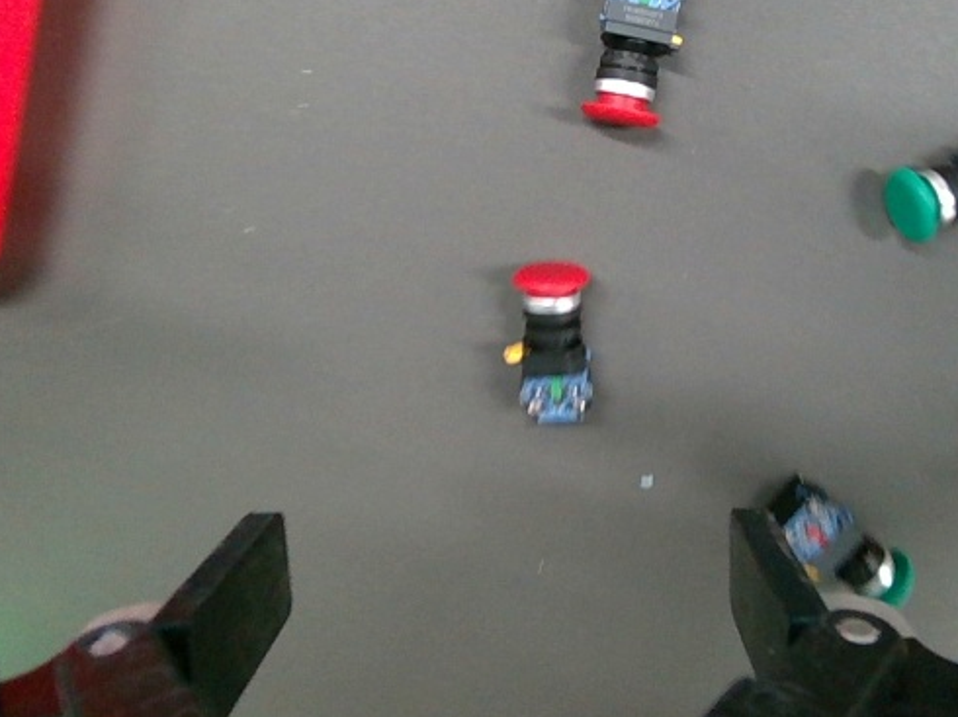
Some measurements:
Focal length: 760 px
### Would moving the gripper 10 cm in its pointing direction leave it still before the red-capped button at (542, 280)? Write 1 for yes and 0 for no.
1

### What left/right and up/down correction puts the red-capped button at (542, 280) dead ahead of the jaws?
0.2 cm right; 4.1 cm up

